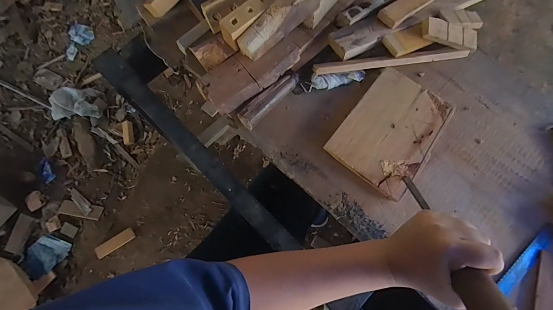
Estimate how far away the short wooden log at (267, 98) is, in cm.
45.4
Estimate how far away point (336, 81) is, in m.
0.461
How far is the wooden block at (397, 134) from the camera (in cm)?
44.4
